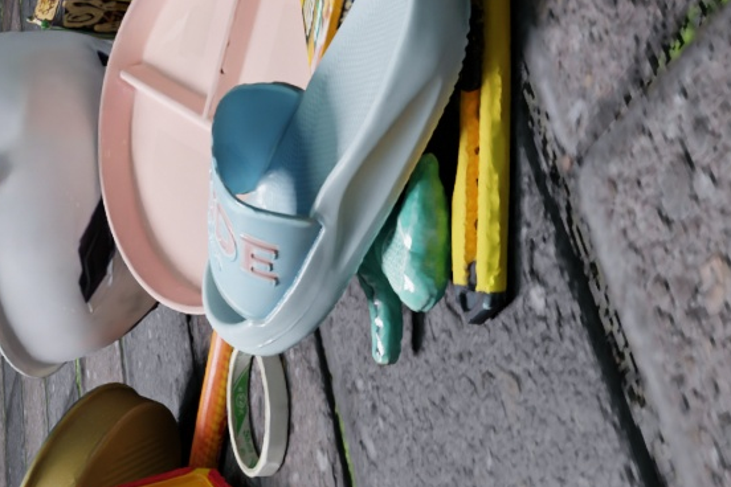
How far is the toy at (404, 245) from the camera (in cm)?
54.2
